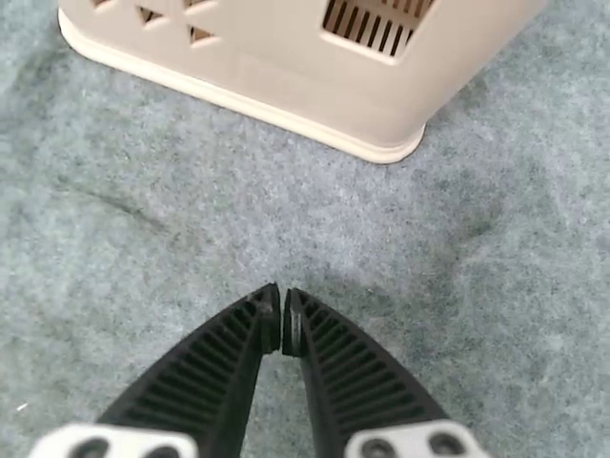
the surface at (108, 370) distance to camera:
14 cm
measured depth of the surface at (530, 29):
20 cm
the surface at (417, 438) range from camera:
7 cm
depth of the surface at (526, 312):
17 cm
